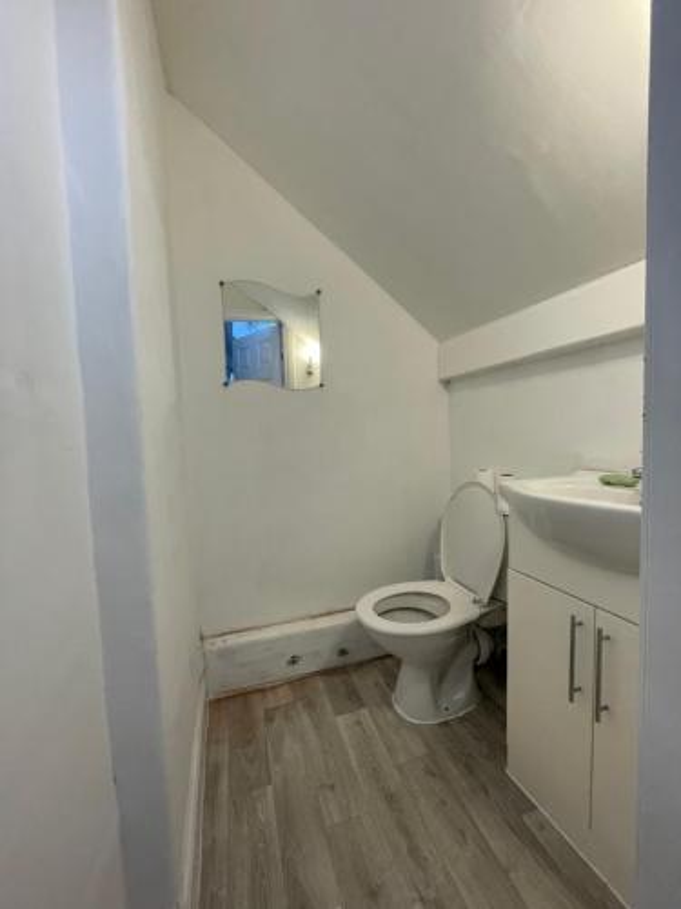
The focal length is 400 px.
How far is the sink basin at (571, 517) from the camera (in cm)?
89.1
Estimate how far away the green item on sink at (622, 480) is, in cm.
110.6
